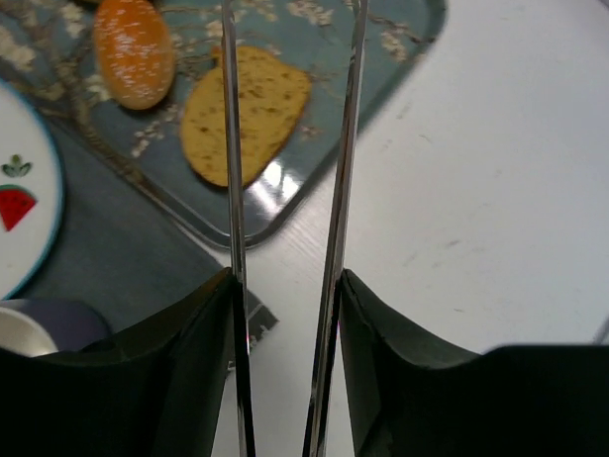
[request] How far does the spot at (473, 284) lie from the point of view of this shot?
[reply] 34.9 centimeters
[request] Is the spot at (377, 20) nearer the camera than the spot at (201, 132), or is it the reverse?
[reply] the spot at (201, 132)
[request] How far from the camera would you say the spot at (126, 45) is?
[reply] 27.4 centimeters
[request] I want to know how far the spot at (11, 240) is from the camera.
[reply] 29.0 centimeters
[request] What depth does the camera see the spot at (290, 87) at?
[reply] 30.8 centimeters
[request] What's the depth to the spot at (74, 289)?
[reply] 29.6 centimeters
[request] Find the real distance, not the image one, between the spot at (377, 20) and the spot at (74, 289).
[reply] 34.2 centimeters
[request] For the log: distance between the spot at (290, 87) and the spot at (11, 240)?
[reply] 24.4 centimeters
